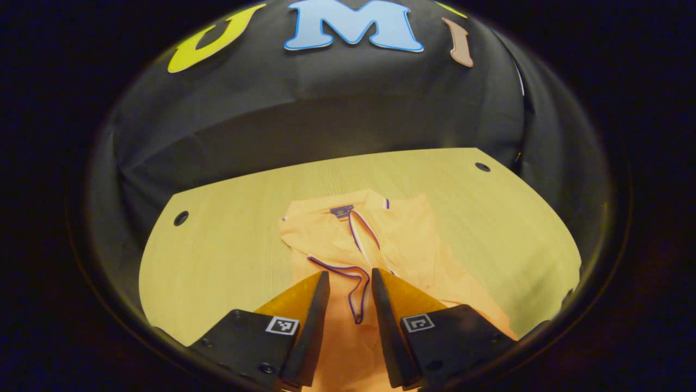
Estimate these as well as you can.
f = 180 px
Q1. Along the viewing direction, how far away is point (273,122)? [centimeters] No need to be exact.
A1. 38cm

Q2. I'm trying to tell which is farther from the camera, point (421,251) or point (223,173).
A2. point (223,173)

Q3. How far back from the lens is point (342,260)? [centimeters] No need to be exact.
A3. 21cm

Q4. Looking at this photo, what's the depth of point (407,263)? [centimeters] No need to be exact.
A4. 20cm

